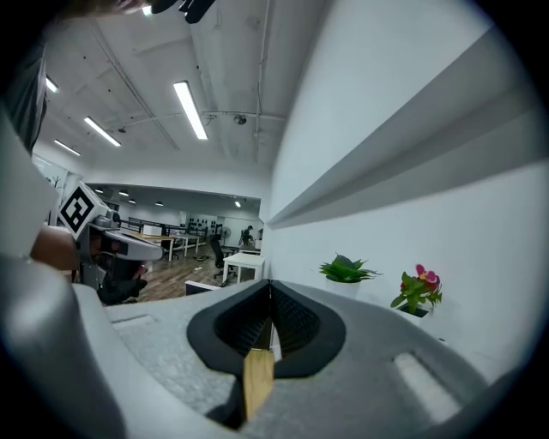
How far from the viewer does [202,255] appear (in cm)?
456.4

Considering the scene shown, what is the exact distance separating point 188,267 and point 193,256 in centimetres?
127.8

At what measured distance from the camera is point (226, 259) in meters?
1.94

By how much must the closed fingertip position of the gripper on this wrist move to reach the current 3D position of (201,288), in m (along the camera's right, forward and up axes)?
(-0.273, 0.320, -0.219)

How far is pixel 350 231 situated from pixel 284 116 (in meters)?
2.15

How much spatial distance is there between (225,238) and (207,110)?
13.874 ft

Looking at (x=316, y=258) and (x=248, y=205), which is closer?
(x=316, y=258)

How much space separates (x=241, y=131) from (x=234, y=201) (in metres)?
3.10

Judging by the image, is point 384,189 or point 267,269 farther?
point 267,269

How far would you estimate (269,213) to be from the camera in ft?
8.36

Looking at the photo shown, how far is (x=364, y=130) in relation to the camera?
0.932 feet

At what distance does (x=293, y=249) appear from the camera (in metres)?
1.32

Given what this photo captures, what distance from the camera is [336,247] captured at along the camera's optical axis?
2.087 ft

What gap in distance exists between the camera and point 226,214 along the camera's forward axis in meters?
4.95

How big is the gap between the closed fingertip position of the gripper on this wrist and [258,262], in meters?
2.02

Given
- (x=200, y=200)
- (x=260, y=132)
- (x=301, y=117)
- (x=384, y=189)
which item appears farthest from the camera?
(x=200, y=200)

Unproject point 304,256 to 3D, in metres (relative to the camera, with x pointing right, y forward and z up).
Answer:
(0.251, 1.014, -0.316)

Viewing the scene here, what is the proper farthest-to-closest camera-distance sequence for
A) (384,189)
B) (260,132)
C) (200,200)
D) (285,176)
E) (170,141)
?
1. (200,200)
2. (170,141)
3. (260,132)
4. (285,176)
5. (384,189)

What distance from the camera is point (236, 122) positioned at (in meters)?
1.74

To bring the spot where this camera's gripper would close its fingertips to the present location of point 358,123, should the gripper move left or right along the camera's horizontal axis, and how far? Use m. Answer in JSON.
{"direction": "right", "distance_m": 0.268}

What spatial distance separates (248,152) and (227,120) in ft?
3.40

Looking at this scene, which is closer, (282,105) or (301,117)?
(301,117)

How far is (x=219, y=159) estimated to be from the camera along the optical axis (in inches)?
127.29

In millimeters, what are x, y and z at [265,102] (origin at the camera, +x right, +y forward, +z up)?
(-128, 1585, 1751)

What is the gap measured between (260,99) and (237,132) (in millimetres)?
979

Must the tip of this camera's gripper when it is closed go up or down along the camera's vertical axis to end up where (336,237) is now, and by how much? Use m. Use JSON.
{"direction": "down", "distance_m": 0.049}

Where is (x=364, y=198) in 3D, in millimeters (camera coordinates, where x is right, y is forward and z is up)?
(382, 478, 82)
